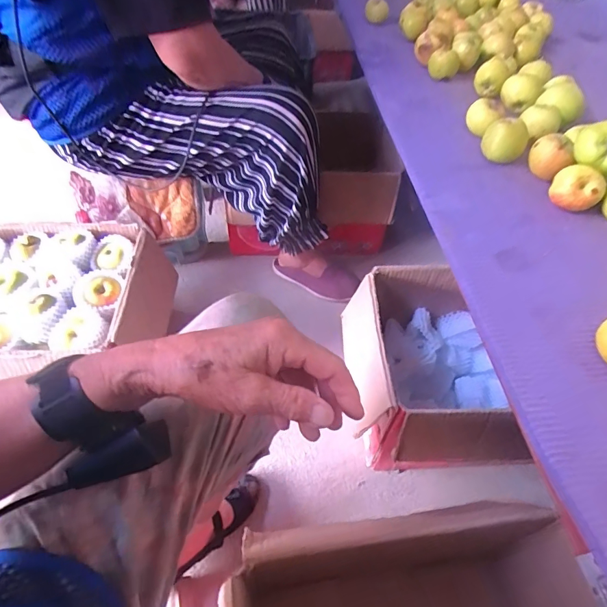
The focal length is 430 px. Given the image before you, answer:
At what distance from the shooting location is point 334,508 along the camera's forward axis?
2.447 ft

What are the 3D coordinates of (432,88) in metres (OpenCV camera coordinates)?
(0.240, -0.399, 0.799)

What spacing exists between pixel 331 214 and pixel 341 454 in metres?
0.52

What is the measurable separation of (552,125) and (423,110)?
0.689 feet

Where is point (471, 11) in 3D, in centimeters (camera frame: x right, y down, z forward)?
(37.4, -64.9, 95.7)

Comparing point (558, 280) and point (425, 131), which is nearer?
point (558, 280)

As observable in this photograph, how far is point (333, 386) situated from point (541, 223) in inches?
17.73

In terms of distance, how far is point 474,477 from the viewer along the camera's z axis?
75.4 cm

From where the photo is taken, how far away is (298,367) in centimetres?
28.0

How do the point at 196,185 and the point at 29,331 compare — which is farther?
the point at 196,185

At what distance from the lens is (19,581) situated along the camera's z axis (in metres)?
0.31

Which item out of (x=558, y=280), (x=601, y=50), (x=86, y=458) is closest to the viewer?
(x=86, y=458)

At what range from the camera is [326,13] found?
1.38 m

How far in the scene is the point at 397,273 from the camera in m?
0.75

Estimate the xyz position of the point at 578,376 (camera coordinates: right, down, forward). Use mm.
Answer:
(279, 74, 436)

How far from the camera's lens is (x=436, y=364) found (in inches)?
30.93

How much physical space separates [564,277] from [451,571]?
46.4 cm

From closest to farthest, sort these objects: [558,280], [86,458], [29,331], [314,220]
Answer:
[86,458], [558,280], [29,331], [314,220]

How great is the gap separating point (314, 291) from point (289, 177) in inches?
12.00

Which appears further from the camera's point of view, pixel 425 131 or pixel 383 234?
pixel 383 234

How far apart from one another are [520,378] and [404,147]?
0.41 meters

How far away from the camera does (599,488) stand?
36.4 centimetres

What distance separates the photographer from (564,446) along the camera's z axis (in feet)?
1.27
